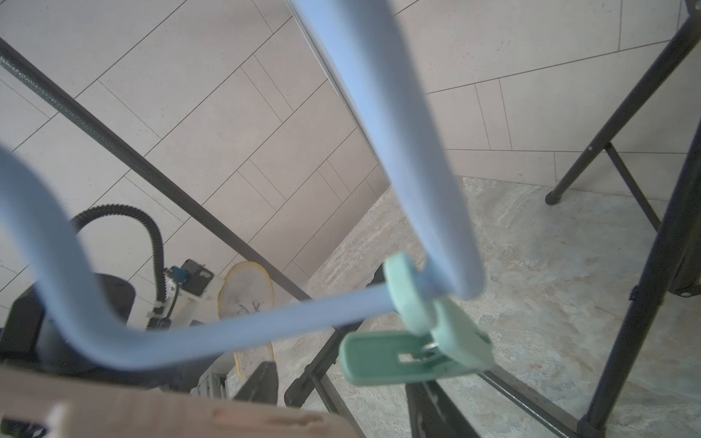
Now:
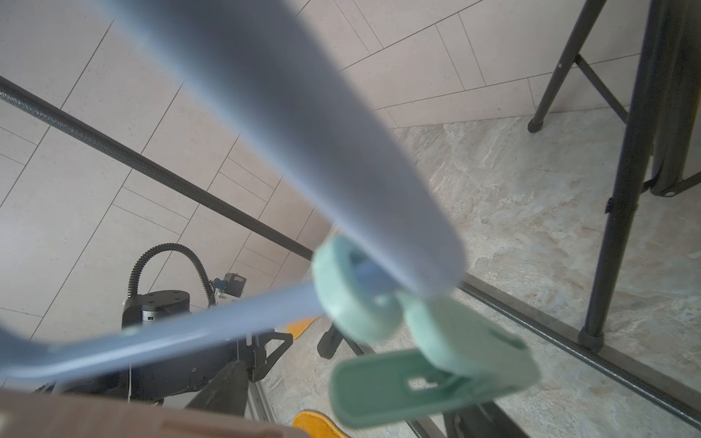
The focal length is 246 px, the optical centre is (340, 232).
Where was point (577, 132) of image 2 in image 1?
[595, 213]
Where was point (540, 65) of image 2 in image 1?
[569, 142]
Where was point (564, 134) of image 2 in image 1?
[583, 212]
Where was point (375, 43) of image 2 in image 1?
hidden
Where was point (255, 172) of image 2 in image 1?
[272, 179]
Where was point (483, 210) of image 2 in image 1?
[494, 268]
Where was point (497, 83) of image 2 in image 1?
[524, 149]
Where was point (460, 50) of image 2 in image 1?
[494, 112]
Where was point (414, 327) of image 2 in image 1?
moved
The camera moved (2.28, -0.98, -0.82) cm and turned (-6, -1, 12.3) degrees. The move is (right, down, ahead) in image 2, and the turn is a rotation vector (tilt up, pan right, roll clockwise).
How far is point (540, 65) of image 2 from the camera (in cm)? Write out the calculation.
Same point in image 1: (569, 142)
Lens distortion: small, but non-square pixels can throw off triangulation
Depth by eye: about 33.7 cm
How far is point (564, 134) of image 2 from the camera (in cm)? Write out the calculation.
Same point in image 1: (583, 212)
Lens distortion: small
Without the rotation = (583, 212) rotated by (6, 1, -12.3) degrees = (585, 131)
Parallax in x = 585 - 564 = 21 px
Pixels from centre = 585 - 340 = 245 px
Depth = (focal length * move right - pixels from centre * move ahead) / parallax = (246 * 2.28 - 245 * (-0.82)) / 21 = (560.88 - (-200.9)) / 21 = 761.78 / 21 = 36.3 cm
